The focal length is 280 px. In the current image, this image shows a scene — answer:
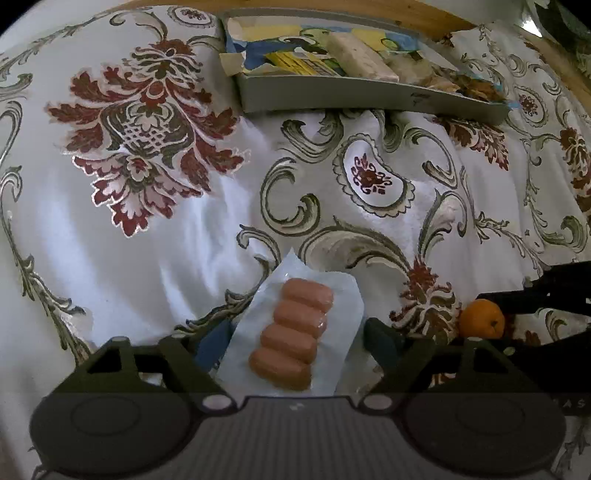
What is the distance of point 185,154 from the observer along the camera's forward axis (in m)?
0.17

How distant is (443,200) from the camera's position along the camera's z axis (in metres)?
0.20

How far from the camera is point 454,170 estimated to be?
21.3 cm

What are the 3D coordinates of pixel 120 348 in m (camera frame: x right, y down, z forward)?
(-0.065, 0.034, 0.081)

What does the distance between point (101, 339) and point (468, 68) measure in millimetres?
536

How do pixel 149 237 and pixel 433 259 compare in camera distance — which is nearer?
pixel 149 237

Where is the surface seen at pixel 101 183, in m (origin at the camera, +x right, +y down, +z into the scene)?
(-0.118, -0.044, 0.129)

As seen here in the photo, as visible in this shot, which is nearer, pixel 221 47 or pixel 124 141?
pixel 124 141

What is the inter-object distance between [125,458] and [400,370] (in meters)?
0.08

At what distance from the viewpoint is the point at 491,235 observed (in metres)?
0.22

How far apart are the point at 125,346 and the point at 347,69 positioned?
31.2cm

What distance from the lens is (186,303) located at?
0.14 meters

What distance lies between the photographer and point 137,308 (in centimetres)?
12.5

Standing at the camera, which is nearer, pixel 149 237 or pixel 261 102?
pixel 149 237

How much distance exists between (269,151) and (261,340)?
0.493 feet

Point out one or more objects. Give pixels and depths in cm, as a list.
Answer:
- orange [482, 319]: 15.1 cm
- long grey tray [369, 99]: 21.5 cm

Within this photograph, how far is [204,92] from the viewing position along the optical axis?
0.625 feet

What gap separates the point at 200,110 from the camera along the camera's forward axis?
0.607 ft
